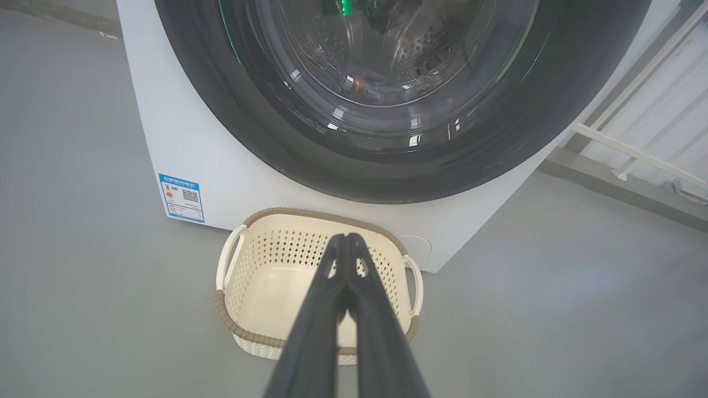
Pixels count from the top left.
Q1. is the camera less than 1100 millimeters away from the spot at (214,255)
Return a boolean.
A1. true

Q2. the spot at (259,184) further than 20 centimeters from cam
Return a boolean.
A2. true

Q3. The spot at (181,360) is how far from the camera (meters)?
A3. 0.363 meters

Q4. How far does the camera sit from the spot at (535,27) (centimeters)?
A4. 25.5 centimeters

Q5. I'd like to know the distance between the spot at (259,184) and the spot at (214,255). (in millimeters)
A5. 178 millimeters

